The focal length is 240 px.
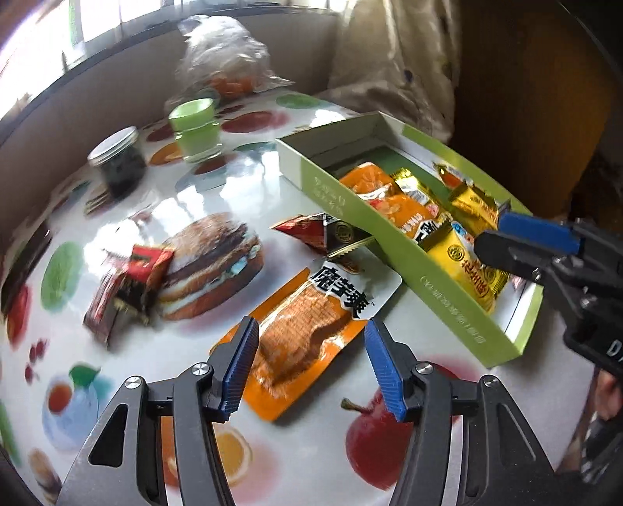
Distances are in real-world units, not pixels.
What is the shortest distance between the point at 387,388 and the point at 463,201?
0.166 metres

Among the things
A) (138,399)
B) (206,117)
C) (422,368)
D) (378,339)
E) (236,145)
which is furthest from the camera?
(236,145)

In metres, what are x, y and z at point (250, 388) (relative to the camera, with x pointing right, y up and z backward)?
(-0.031, -0.068, -0.113)

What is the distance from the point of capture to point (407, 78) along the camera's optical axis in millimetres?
422

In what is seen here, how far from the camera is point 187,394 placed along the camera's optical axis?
0.197 feet

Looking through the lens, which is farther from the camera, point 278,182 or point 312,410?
point 278,182

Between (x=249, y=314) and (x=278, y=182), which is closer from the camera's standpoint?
(x=249, y=314)

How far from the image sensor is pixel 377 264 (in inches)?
6.22

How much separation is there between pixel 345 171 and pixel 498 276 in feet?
0.538

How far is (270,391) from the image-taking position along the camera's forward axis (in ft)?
0.365

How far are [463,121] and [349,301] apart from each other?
851 mm

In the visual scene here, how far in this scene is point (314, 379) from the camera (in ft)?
0.378

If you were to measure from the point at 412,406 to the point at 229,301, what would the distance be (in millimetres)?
120

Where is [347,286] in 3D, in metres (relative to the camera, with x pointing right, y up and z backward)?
(0.023, -0.015, -0.145)

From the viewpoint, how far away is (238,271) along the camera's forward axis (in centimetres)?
15.8

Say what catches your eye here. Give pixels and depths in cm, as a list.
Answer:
- desk (187,346): 12.7 cm
- orange konjac snack packet (312,327): 12.9 cm
- red-and-black triangular packet (323,234): 14.9 cm
- green box (393,249): 14.4 cm

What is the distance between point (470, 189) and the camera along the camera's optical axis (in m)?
0.176

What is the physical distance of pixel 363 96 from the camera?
1.605 ft
